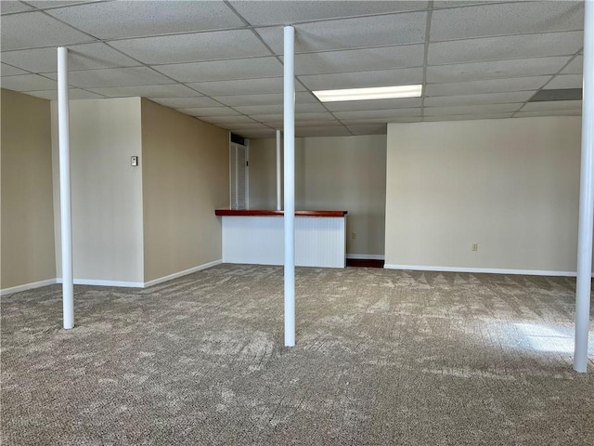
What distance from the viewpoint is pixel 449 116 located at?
583 centimetres

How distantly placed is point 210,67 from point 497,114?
4172 millimetres

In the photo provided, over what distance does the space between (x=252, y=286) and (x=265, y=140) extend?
13.8 feet

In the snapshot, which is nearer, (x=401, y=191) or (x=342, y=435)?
(x=342, y=435)

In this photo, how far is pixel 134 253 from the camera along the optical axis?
5031 millimetres

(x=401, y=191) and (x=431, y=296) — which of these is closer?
(x=431, y=296)

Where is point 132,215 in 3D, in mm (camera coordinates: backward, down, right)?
(-5023, -99, -2064)

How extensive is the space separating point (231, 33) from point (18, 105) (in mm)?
3302

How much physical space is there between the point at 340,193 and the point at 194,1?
19.6 ft

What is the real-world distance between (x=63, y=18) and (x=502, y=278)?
5.84 m

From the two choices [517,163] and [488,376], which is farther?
[517,163]

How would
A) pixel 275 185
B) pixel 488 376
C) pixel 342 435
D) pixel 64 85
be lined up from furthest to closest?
1. pixel 275 185
2. pixel 64 85
3. pixel 488 376
4. pixel 342 435

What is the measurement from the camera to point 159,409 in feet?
6.95

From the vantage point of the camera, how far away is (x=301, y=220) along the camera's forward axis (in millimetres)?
6723

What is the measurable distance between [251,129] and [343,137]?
1.96m

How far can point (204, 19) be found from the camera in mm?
2707

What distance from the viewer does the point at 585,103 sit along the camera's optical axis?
250 cm

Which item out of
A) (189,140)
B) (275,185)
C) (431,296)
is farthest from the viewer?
(275,185)

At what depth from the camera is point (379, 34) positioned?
9.76 ft

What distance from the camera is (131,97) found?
16.1 feet

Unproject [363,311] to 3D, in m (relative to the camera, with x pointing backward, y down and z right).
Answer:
(-4.00, 0.88, 0.66)

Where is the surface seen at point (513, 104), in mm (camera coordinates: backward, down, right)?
(-5082, -1500, 2747)

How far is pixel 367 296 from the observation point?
4613 mm
